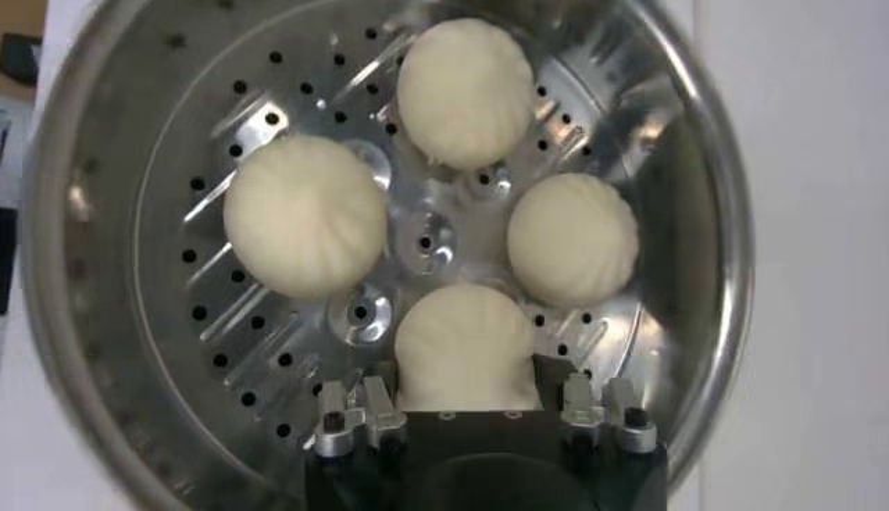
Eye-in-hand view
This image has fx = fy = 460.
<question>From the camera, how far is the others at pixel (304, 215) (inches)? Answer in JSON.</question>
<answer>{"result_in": 7.6}</answer>
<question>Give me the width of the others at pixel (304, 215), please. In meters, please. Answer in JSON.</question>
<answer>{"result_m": 0.071}</answer>
